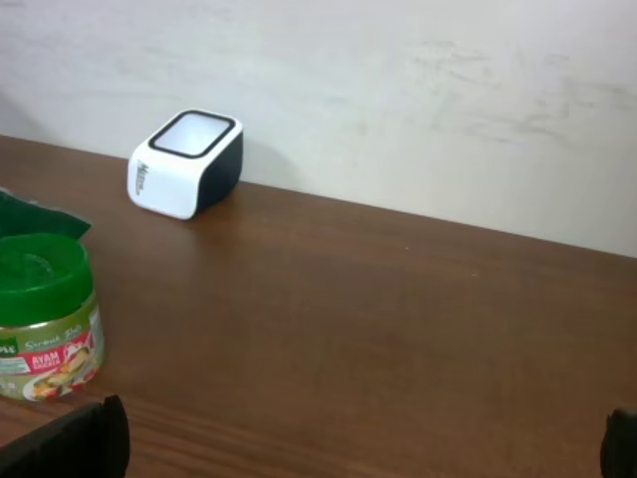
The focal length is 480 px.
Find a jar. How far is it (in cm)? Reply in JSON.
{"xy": [24, 281], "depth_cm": 26.3}
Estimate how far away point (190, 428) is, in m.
0.293
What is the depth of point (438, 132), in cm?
58.0
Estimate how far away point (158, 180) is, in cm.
51.3
